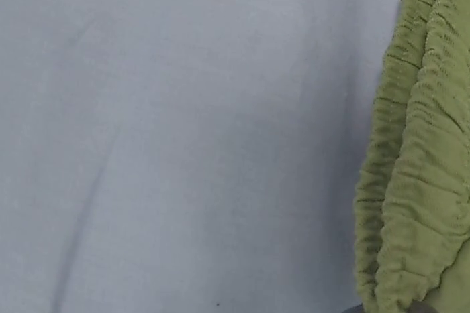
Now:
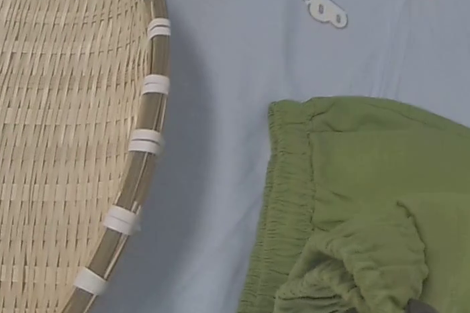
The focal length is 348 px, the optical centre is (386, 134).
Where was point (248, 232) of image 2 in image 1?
out of view
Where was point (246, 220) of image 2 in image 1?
out of view
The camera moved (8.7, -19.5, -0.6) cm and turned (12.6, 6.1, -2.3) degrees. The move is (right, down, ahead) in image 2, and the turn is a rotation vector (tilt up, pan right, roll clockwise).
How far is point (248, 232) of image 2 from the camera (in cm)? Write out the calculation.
In image 1: out of view, so can't triangulate
Estimated depth ≈ 20.7 cm
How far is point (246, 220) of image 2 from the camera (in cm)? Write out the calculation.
In image 1: out of view, so can't triangulate
Estimated depth ≈ 20.9 cm
